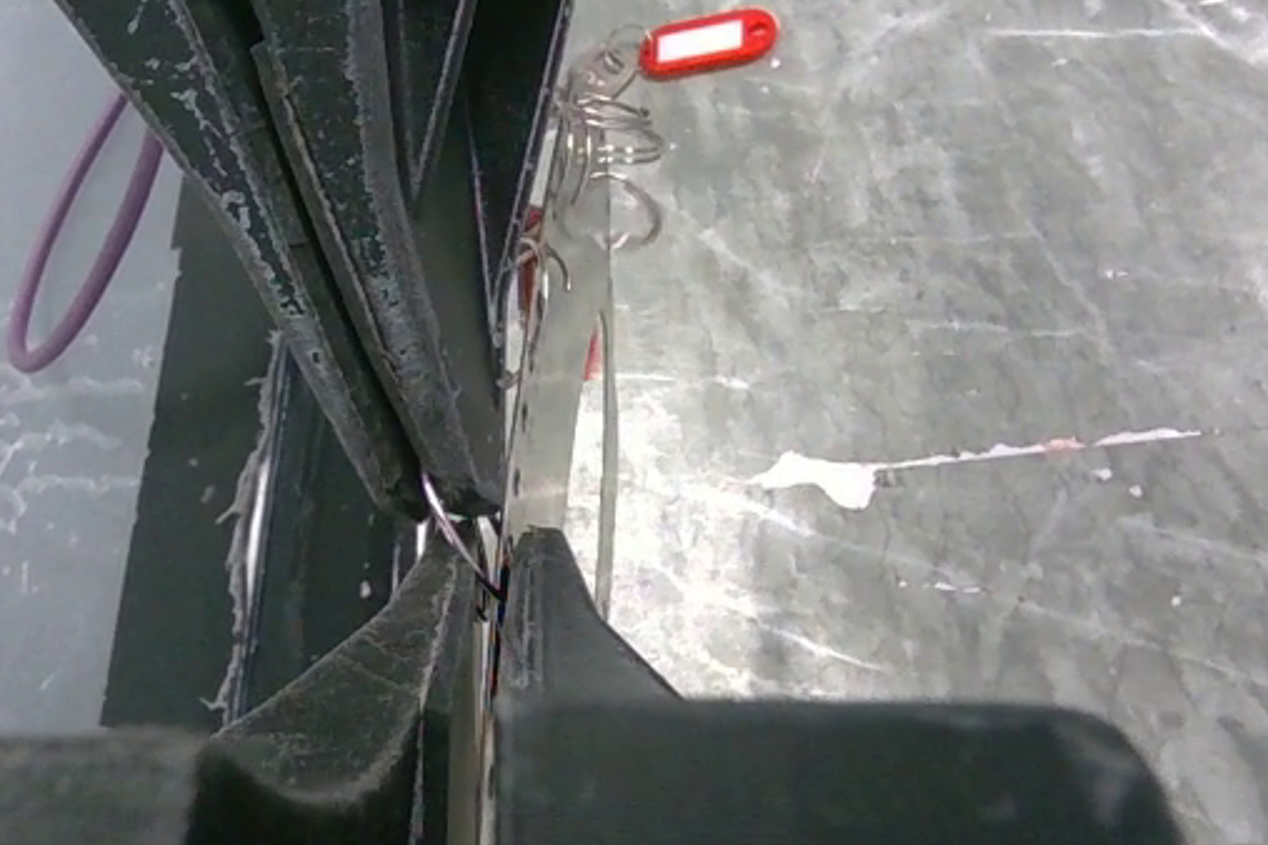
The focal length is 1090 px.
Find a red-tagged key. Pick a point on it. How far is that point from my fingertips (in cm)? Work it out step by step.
Where the fingertips would meet: pixel (507, 552), depth: about 14.9 cm
Red-tagged key: pixel (711, 43), depth: about 38.0 cm
Forward = object depth - fingertip depth = 38.0 - 14.9 = 23.1 cm
Right of the fingertips: about 6.2 cm
Down from the fingertips: about -14.9 cm
Straight-line distance = sqrt(forward^2 + right^2 + down^2) = sqrt(23.1^2 + 6.2^2 + (-14.9)^2) = 28.2 cm
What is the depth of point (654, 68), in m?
0.386
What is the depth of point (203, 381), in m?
0.402
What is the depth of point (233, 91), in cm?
10.9
